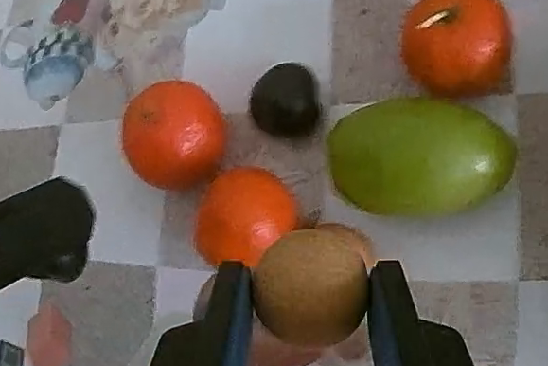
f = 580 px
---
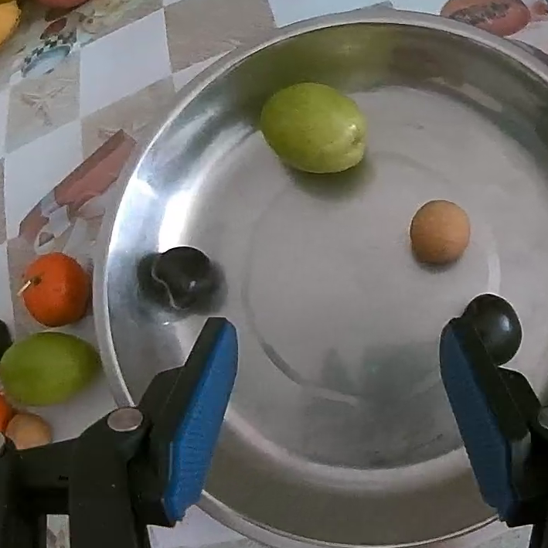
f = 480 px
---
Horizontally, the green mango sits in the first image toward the right.
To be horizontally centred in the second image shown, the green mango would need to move right.
